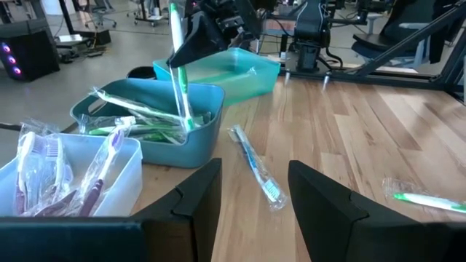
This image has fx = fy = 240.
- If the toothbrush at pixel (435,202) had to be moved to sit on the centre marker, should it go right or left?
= left
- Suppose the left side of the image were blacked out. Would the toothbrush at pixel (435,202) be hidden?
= no
